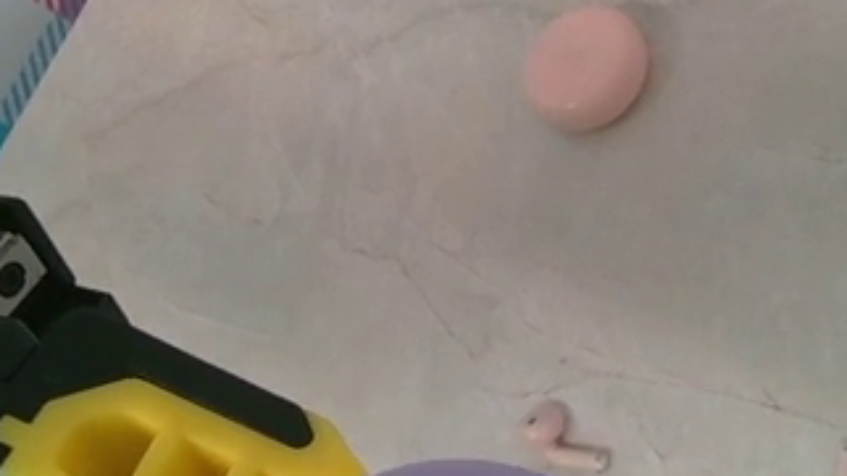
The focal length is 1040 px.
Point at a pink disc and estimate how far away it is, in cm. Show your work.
Pixel: (587, 69)
Edges: (541, 115), (634, 22)
Span in the image = sqrt((634 - 541)^2 + (115 - 22)^2) = 132 px
True span ≈ 4.8 cm
Distance = focal length * true span / span in the image = 1040 * 4.8 / 132 = 37.8 cm
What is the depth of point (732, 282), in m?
0.332
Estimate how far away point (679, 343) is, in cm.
33.5
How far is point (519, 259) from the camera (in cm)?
38.8
